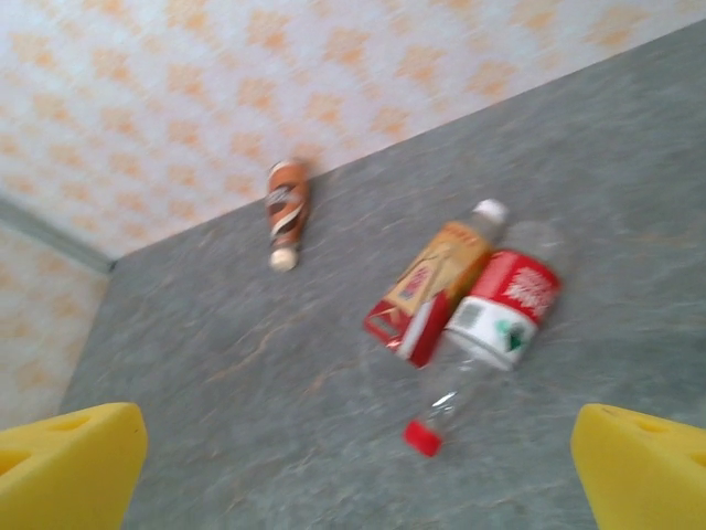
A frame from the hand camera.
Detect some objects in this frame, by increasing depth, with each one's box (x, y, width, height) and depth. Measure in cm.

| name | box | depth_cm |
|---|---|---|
| clear plastic bottle | [404, 222, 166, 234] | 35.9 |
| red and yellow carton | [364, 200, 142, 168] | 39.8 |
| brown bottle | [266, 160, 43, 112] | 61.6 |

